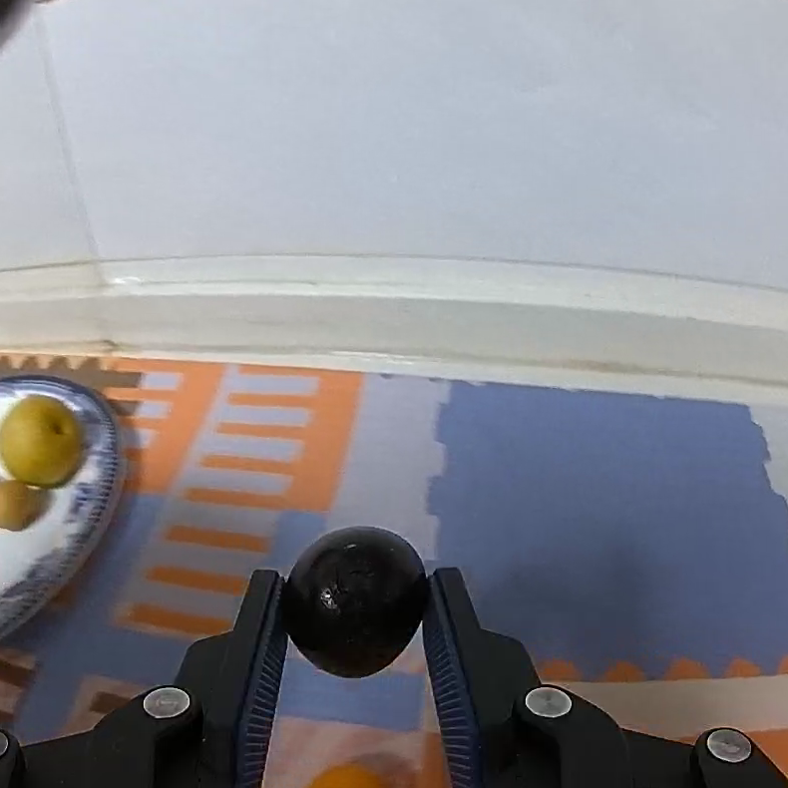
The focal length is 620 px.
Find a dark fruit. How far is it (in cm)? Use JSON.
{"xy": [355, 599], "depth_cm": 10.8}
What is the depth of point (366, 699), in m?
0.216
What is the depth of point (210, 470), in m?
0.314
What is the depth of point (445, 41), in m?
0.265
